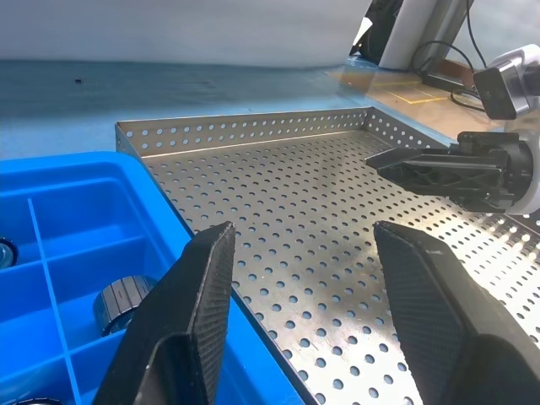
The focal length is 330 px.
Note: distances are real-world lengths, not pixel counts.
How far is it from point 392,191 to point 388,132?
0.160 metres

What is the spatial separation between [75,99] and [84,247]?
279 mm

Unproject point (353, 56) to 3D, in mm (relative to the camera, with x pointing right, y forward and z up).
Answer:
(266, 1046, 469)

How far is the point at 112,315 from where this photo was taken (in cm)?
15.1

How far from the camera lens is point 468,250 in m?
0.321

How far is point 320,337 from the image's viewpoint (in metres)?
0.204

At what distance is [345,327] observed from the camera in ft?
0.700

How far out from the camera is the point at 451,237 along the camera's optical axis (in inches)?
13.06

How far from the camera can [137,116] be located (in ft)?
1.313

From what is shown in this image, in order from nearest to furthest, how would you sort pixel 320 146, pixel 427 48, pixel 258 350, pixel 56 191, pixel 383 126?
pixel 258 350 < pixel 56 191 < pixel 320 146 < pixel 383 126 < pixel 427 48

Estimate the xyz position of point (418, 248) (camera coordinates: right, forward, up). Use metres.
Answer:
(0.036, 0.079, -0.011)

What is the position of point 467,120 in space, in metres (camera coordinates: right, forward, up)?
(0.448, 0.744, 0.191)

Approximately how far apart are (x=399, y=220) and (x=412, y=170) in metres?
0.090

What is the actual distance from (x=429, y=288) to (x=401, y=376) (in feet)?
0.510

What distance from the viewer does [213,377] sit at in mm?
73

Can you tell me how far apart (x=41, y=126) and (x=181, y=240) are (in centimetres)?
28.0

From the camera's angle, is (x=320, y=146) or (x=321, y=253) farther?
(x=320, y=146)

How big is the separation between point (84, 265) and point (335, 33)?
0.792m

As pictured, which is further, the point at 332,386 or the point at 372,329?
the point at 372,329

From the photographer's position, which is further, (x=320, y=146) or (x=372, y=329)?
(x=320, y=146)

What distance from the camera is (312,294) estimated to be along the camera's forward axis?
23.0cm

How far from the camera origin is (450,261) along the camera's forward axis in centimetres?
7.4

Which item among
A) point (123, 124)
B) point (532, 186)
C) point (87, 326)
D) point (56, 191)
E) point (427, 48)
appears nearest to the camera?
point (87, 326)
